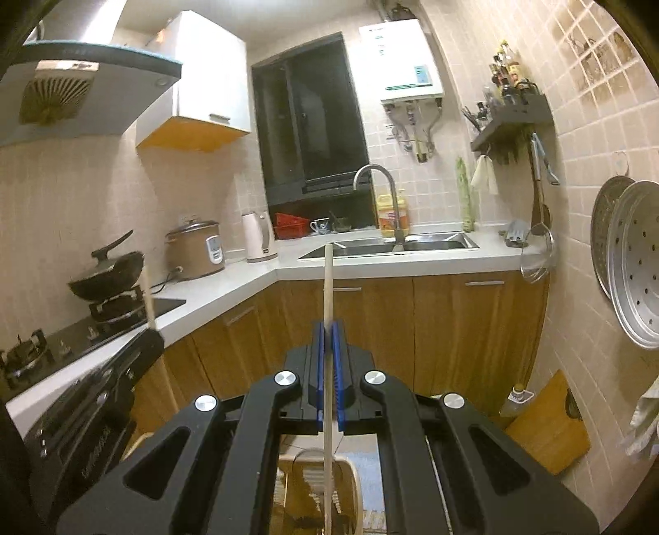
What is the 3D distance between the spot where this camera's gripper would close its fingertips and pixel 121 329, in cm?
65.5

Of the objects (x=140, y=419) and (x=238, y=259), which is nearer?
(x=140, y=419)

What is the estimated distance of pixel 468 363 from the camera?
810 mm

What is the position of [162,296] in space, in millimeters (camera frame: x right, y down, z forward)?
(-602, 103, 767)

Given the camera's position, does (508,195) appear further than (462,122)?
No

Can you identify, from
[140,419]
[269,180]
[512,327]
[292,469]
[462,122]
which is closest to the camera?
[292,469]

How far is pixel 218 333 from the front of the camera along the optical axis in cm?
68.3

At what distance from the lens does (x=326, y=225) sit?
4.894 ft

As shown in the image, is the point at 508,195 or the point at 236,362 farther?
the point at 508,195

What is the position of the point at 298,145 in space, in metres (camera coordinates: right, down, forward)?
(-0.189, -0.769, 1.448)

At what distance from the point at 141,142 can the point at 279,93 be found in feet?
3.251

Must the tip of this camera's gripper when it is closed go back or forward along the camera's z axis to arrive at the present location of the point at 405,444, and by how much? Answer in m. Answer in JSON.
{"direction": "back", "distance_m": 0.079}

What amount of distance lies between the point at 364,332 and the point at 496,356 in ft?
1.732

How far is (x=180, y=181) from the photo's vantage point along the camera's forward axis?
3.709ft

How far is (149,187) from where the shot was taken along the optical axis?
0.950 metres

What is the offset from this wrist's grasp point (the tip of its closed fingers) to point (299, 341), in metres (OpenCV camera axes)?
(-0.126, 0.274, 0.910)

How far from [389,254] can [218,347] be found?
657 millimetres

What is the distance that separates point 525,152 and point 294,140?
130.1 cm

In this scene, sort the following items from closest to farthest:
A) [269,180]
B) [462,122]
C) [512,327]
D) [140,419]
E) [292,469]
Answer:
[292,469]
[140,419]
[512,327]
[462,122]
[269,180]

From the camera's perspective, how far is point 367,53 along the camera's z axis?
0.974 meters

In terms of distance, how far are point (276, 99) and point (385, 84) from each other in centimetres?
80.2

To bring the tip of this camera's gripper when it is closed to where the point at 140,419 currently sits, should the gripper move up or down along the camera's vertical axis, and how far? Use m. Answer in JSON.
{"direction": "down", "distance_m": 0.317}

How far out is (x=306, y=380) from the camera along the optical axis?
0.082 m

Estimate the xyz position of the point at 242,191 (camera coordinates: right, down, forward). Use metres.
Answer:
(-0.499, -0.447, 1.361)

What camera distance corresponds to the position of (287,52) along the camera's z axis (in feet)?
3.998

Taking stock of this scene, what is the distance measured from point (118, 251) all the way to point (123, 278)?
39.1cm

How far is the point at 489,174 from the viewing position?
715mm
